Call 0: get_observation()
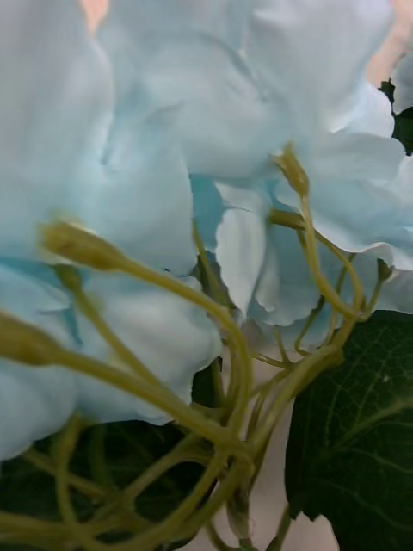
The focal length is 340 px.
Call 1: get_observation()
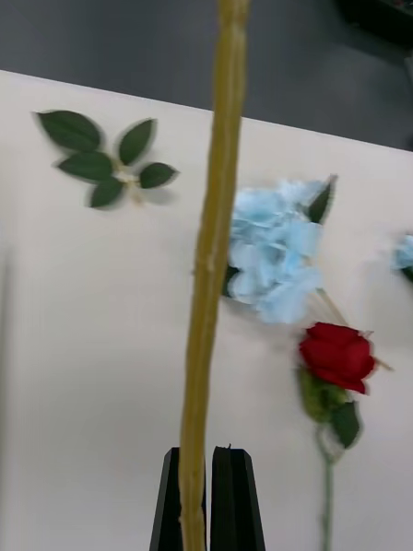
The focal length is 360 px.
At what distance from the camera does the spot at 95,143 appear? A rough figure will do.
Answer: 387 millimetres.
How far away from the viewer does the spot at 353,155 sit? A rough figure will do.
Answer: 589 millimetres.
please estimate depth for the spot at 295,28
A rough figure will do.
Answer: 2101 millimetres.
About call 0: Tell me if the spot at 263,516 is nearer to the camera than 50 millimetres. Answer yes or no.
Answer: No.
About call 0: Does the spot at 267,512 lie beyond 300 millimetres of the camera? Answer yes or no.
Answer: No.
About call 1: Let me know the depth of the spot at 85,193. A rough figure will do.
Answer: 374 millimetres.
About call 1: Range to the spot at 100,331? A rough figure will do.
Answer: 334 millimetres.
